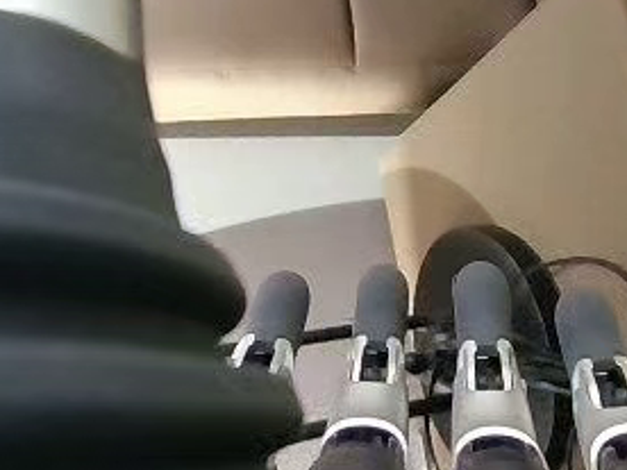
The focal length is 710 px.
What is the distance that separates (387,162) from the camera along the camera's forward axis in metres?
0.758

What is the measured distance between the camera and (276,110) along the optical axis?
0.755 meters

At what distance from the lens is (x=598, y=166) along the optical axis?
0.466m

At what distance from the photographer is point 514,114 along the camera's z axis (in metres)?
0.548

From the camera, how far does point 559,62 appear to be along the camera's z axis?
49.2 cm

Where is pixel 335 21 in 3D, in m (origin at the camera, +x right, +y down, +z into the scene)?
(0.022, -0.217, 0.701)

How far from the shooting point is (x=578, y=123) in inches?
18.88

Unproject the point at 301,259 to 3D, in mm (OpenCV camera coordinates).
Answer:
(-12, 26, 781)

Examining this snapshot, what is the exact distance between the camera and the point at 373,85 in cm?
72.6

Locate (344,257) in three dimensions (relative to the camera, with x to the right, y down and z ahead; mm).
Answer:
(36, 24, 792)

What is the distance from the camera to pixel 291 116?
0.780m

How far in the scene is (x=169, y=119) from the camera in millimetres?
760
